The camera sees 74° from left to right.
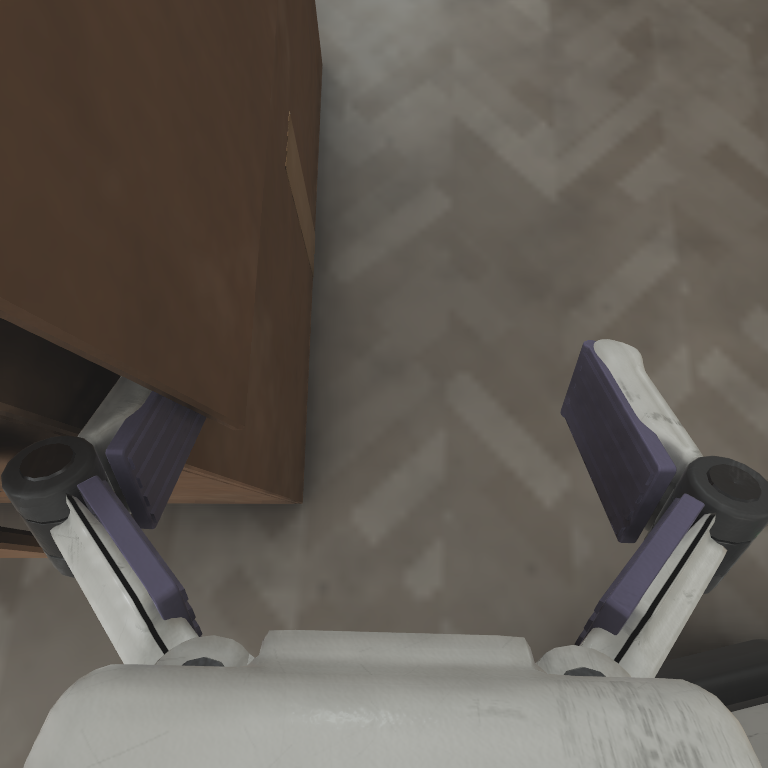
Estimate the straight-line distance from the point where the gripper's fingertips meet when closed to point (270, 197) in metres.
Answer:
0.219

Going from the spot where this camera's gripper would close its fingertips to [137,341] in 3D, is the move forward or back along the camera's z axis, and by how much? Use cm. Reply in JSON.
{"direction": "back", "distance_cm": 4.5}

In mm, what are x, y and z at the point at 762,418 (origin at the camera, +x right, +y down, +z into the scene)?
(362, 33, 487)

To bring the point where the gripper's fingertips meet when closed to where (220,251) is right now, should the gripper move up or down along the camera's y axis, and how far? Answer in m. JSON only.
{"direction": "up", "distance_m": 0.030}

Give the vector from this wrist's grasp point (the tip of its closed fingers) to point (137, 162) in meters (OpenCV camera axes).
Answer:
(-0.047, -0.036, -0.044)

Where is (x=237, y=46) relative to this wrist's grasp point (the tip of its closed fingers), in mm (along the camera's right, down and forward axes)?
(-43, -91, 7)

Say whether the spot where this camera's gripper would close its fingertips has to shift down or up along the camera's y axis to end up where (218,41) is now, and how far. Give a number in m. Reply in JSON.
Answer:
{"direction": "up", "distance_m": 0.084}

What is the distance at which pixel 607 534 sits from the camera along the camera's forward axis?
1.496 feet

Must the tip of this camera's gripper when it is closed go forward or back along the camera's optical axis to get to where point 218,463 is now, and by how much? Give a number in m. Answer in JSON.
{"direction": "forward", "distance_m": 0.077}

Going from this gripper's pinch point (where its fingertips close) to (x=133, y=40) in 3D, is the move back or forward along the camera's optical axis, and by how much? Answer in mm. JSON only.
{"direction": "back", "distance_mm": 44}

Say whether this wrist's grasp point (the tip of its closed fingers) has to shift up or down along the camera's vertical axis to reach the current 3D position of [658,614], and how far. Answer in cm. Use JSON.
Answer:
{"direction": "down", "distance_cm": 3.9}

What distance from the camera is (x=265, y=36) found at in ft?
0.555

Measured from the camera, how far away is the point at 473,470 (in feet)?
1.541

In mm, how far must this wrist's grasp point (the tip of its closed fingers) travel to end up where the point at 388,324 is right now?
375

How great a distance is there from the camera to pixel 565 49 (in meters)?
0.606

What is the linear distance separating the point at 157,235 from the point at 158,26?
1.66 inches

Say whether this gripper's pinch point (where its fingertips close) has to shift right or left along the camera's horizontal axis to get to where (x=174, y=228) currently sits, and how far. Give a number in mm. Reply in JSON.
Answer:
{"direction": "left", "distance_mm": 45}

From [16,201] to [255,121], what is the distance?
0.109m

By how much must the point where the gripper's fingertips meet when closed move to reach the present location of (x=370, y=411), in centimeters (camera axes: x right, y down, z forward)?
(-1.5, 3.0, 34.7)

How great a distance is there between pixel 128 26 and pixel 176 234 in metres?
0.036
